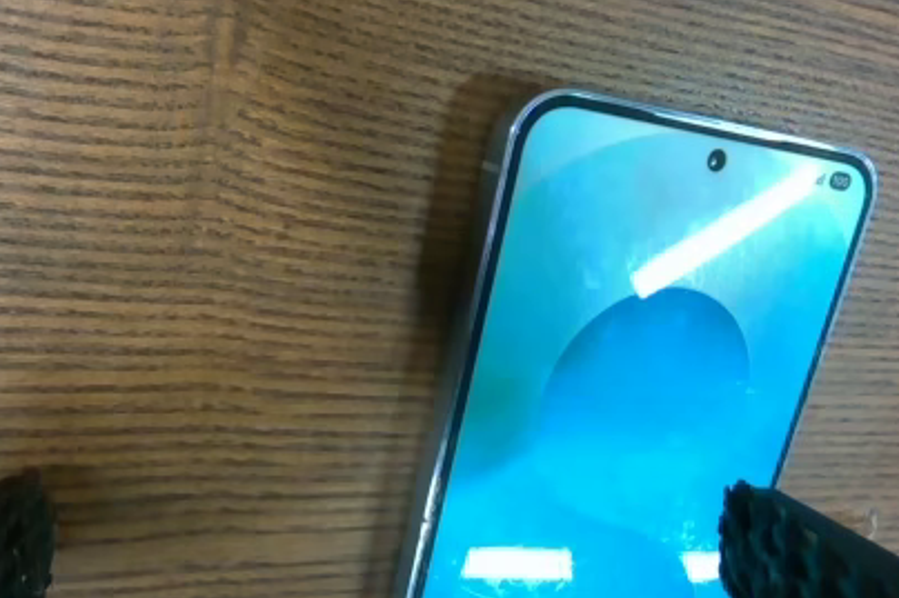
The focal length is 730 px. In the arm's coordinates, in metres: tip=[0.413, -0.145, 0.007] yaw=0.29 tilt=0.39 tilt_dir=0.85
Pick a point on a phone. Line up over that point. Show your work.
Phone: at (673, 227)
Where the gripper would land: (354, 453)
Gap right in the picture ≈ 0.049 m
Gap up in the picture ≈ 0.033 m
Picture right, in the arm's axes = (cos(yaw), sin(yaw)) = (cos(0.29), sin(0.29)) = (0.958, 0.286)
Picture up, in the arm's axes = (-sin(yaw), cos(yaw)) = (-0.286, 0.958)
Move = gap right · picture right + gap up · picture up = 0.049 · (0.958, 0.286) + 0.033 · (-0.286, 0.958) = (0.038, 0.046) m
New position = tip + move = (0.413, -0.145) + (0.038, 0.046) = (0.451, -0.099) m
Length of the move = √(0.038² + 0.046²) = 0.060 m
Lined up already (within 0.02 m)? 0.060 ≥ 0.02, so no
